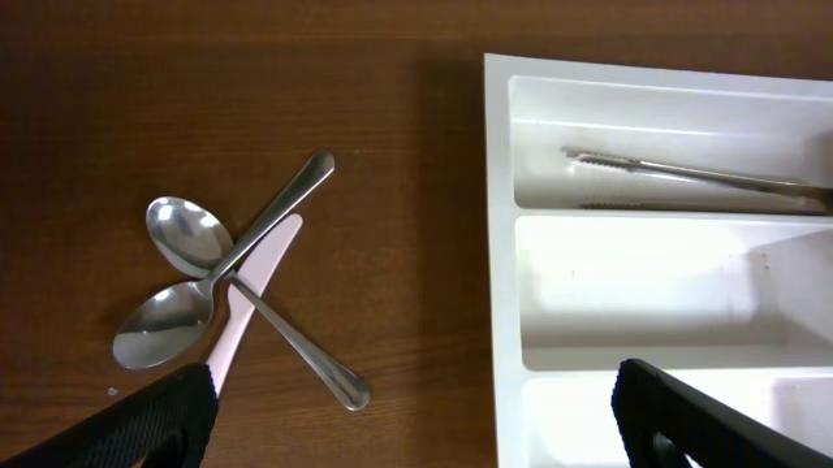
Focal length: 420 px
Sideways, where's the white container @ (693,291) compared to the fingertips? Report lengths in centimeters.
21.4 to the right
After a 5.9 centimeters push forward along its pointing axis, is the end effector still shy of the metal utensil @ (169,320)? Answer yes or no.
yes
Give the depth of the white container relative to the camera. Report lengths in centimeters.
32.6
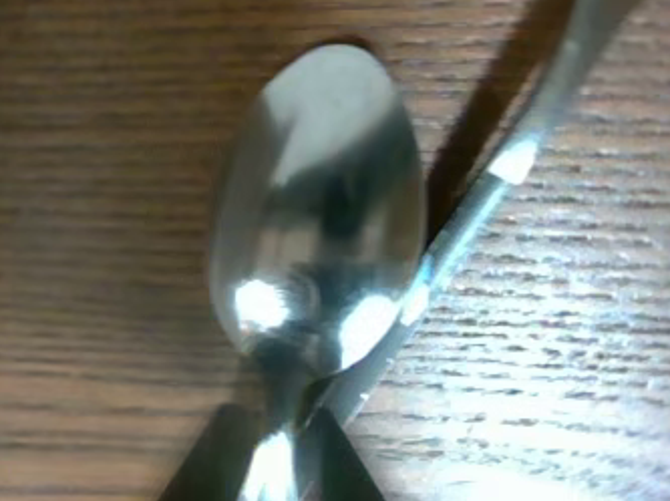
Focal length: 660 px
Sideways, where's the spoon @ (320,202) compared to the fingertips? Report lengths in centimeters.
0.7 to the right
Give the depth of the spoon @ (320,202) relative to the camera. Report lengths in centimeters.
8.6
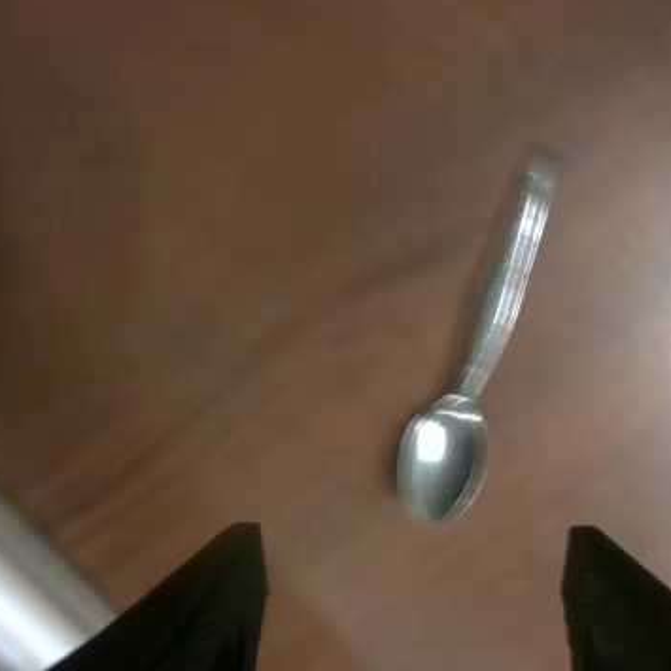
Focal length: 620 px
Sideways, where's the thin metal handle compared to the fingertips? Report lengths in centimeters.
3.4 to the right
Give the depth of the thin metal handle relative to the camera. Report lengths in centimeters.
21.2
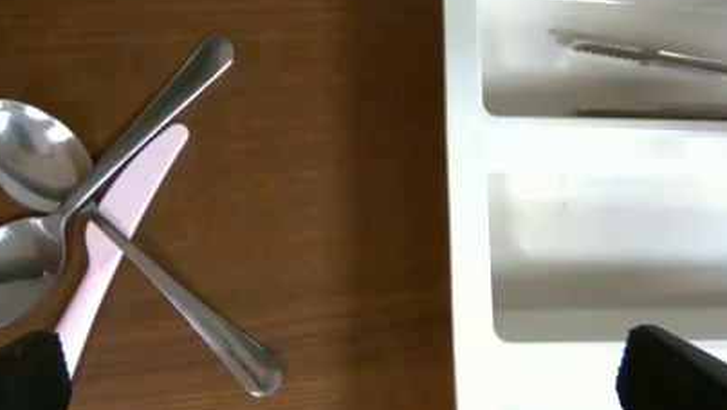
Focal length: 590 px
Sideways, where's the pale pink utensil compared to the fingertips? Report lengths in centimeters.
11.0 to the left
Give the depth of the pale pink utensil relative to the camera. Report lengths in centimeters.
29.1
